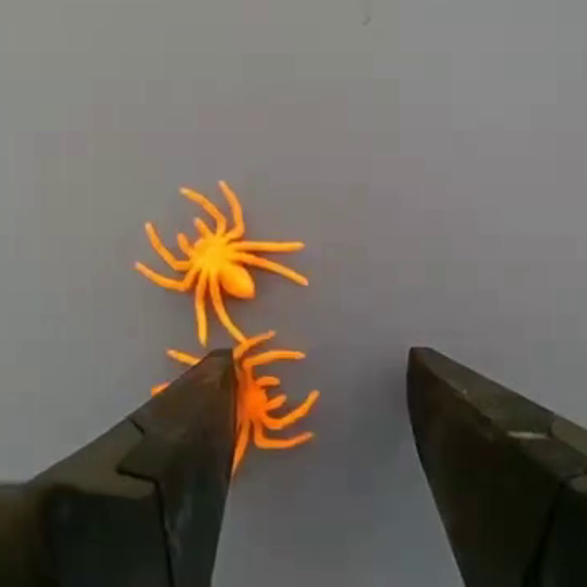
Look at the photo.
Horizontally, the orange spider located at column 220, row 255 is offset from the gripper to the left.
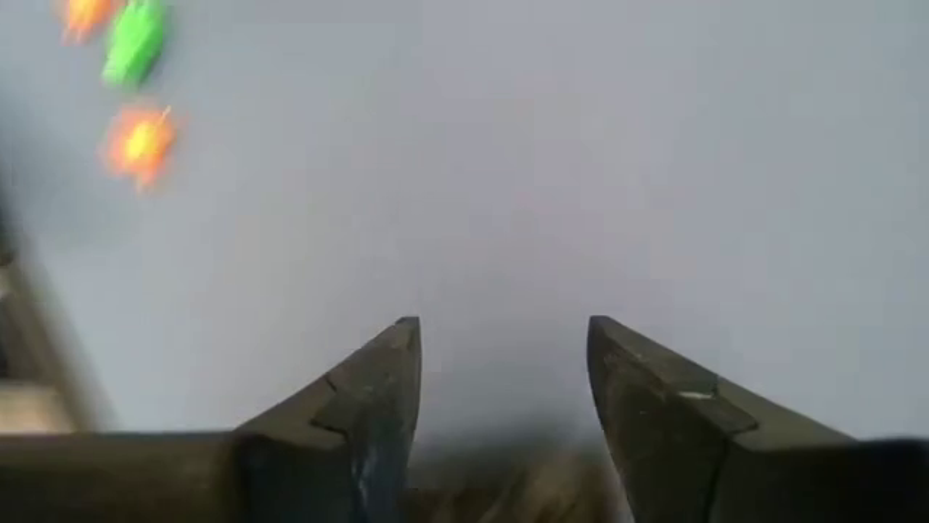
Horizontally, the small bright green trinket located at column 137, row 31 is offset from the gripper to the left.
